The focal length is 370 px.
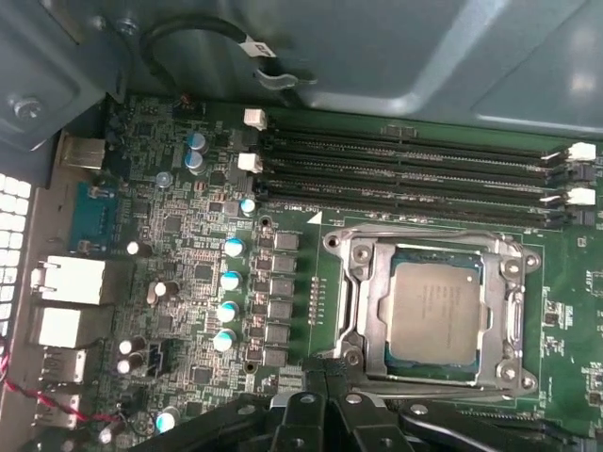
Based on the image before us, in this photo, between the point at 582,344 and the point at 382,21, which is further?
the point at 582,344

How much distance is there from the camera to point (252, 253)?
0.176 metres

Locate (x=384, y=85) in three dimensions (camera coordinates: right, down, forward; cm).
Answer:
(3.7, -6.5, 16.6)

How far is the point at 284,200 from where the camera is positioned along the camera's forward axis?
178 mm

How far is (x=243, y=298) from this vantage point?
0.173 m

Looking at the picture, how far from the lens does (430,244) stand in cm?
17.5

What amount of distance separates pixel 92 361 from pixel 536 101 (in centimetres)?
22.1

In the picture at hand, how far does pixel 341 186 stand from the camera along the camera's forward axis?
18.0cm

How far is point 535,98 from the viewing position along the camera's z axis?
0.158 meters

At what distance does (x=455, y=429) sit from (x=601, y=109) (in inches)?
6.03

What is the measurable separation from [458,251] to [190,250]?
0.413 ft

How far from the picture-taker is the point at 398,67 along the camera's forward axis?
5.95 inches

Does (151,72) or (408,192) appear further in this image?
(408,192)

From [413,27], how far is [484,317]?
0.412 ft

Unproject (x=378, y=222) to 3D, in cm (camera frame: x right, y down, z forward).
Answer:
(3.7, -0.4, 17.8)

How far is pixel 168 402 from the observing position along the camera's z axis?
6.60 inches

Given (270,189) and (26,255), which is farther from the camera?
(270,189)

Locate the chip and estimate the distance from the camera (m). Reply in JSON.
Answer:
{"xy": [435, 312], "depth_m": 0.166}

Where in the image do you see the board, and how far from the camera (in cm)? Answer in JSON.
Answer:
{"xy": [189, 245], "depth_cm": 17.6}
